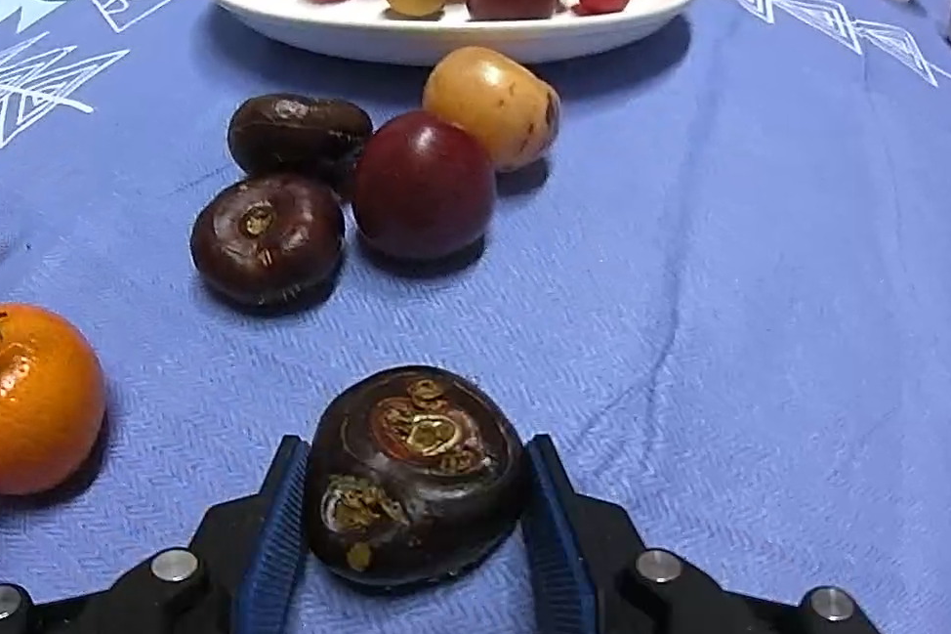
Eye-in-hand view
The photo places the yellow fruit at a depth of 16 cm.
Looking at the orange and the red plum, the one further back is the red plum.
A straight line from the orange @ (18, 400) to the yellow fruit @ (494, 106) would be 14 cm long.
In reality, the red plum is 4 cm wide.
